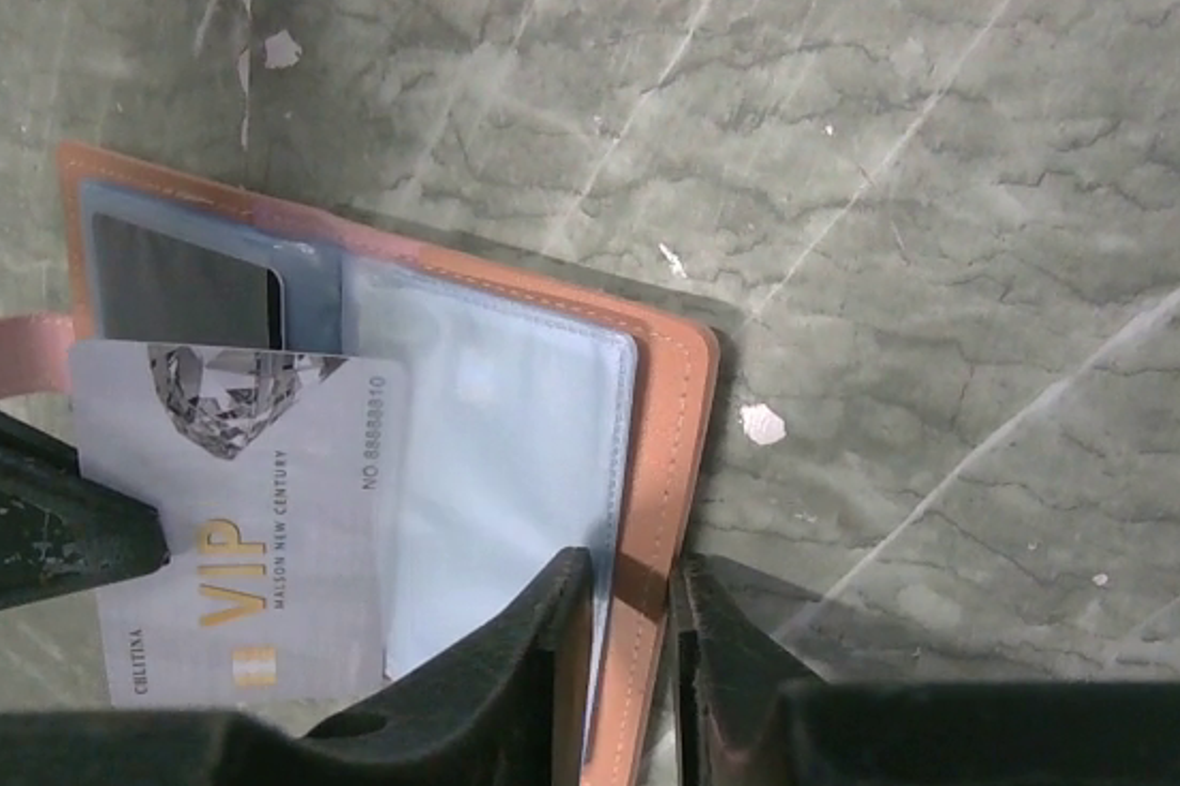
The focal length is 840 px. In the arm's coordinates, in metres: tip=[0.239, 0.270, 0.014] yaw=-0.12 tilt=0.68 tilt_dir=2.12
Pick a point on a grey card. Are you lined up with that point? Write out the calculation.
Grey card: pixel (257, 451)
Where the gripper would land, going straight down: (648, 560)
Offset right in the image ~ -0.069 m
Offset up in the image ~ 0.016 m
Image right, in the arm's axes = (cos(yaw), sin(yaw)) = (cos(-0.12), sin(-0.12)) = (0.993, -0.120)
Image up, in the arm's axes = (-sin(yaw), cos(yaw)) = (0.120, 0.993)
Move = offset right * image right + offset up * image up = -0.069 * (0.993, -0.120) + 0.016 * (0.120, 0.993) = (-0.067, 0.024) m
New position = tip + move = (0.239, 0.270) + (-0.067, 0.024) = (0.172, 0.294) m
Distance to move = sqrt((-0.067)**2 + 0.024**2) = 0.071 m
Lined up (within 0.02 m)? 0.071 >= 0.02, so no
